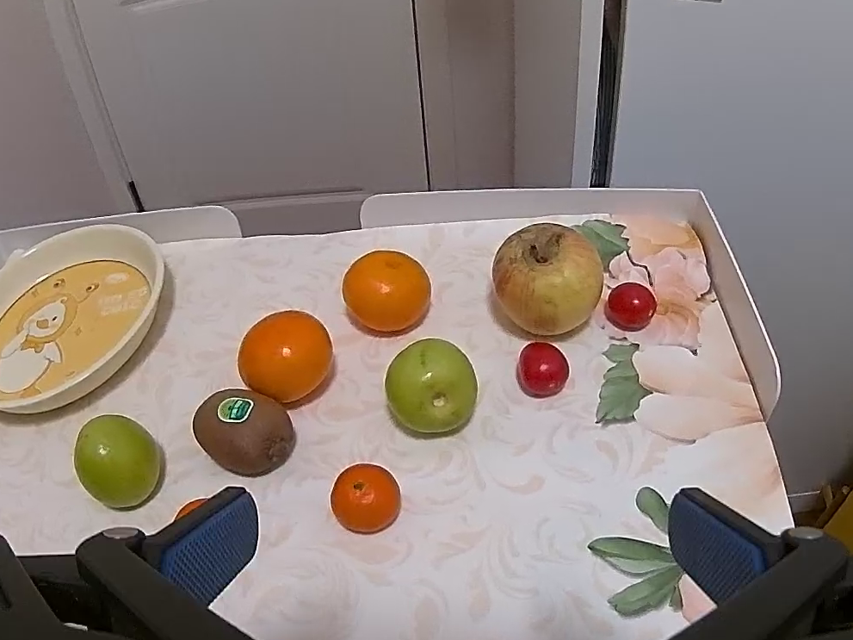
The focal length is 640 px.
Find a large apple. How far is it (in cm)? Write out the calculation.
Location: (547, 272)
Edge pixels: (523, 228), (573, 328)
Size in the image = sqrt((573 - 523)^2 + (328 - 228)^2) = 112 px
Actual size: about 7.3 cm
Distance = focal length * actual size / size in the image = 640 * 7.3 / 112 = 41.7 cm
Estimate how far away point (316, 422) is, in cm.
39.2
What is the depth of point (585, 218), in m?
0.50
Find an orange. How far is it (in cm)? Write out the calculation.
Location: (285, 351)
Edge pixels: (244, 336), (328, 372)
Size in the image = sqrt((328 - 244)^2 + (372 - 336)^2) = 91 px
Actual size: about 5.7 cm
Distance = focal length * actual size / size in the image = 640 * 5.7 / 91 = 40.1 cm
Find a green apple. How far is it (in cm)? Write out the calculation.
Location: (429, 382)
Edge pixels: (431, 338), (431, 432)
Size in the image = 432 - 338 = 94 px
Actual size: about 5.3 cm
Distance = focal length * actual size / size in the image = 640 * 5.3 / 94 = 36.1 cm
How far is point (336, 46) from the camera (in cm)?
122.7
